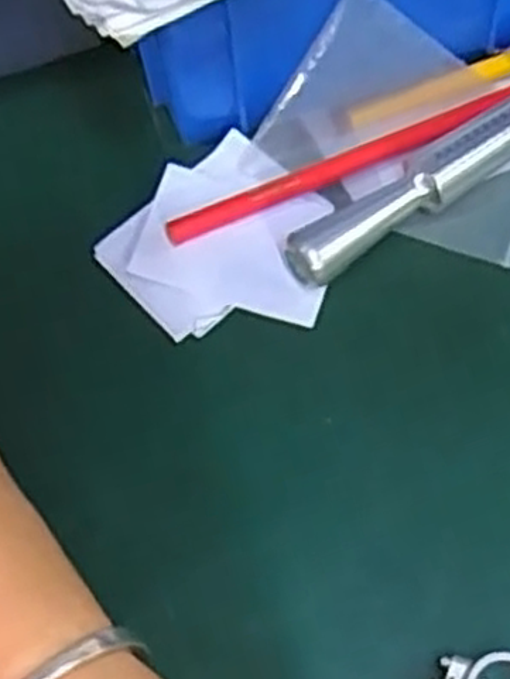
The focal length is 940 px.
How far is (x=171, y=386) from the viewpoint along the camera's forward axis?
0.352 metres

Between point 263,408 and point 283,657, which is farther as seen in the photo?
point 263,408

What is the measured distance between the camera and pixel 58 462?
0.344 m

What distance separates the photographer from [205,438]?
34.0 centimetres

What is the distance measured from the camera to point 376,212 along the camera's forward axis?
0.359 meters

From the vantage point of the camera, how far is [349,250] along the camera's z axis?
0.356m

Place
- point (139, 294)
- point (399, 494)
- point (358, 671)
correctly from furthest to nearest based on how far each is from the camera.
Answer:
point (139, 294) > point (399, 494) > point (358, 671)

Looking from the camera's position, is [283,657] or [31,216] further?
[31,216]

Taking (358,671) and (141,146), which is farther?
(141,146)

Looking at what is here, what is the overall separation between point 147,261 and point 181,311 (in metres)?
0.025

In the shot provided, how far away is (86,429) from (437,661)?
0.495 feet

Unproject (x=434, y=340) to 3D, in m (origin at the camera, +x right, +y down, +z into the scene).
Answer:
(0.067, 0.001, 0.346)

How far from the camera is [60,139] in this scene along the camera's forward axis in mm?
411

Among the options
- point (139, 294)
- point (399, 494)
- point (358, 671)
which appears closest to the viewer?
point (358, 671)

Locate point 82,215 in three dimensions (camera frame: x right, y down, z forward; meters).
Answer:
(-0.068, -0.048, 0.389)

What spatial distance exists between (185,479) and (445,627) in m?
0.105

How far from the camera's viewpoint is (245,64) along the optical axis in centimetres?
37.8

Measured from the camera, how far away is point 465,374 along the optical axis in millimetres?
339

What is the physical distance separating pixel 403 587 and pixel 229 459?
3.04 inches

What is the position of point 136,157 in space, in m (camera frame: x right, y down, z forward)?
(-0.047, -0.072, 0.396)

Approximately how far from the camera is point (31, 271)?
0.379 meters

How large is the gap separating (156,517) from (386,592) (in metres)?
0.084

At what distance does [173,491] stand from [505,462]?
0.118 meters
